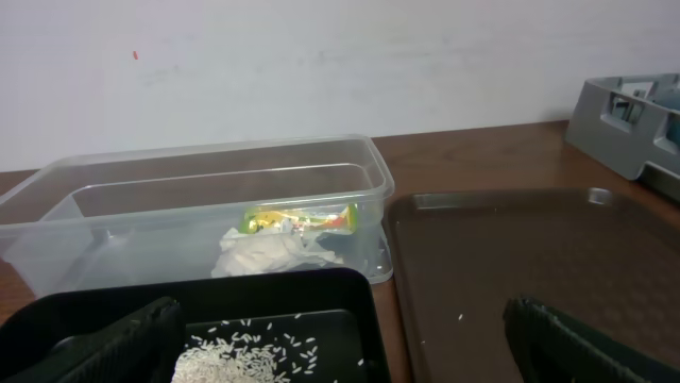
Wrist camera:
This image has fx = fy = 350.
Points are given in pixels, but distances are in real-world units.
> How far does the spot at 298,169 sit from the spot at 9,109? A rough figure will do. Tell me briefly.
Roughly 486 millimetres.
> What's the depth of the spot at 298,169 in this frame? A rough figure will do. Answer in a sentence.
It's roughly 387 millimetres from the lens.
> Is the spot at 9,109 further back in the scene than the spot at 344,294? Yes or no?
yes
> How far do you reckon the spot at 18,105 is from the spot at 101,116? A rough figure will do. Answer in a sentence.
That's roughly 113 millimetres.
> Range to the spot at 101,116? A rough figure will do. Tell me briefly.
Roughly 543 millimetres.
